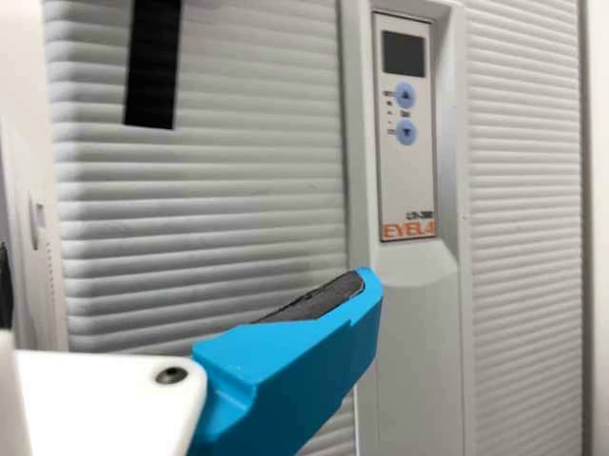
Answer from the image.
Input: Check whether the camera can see a black strip.
Output: Yes
Input: How far into the scene is pixel (372, 160), counting from the camera in m?
Output: Approximately 0.185 m
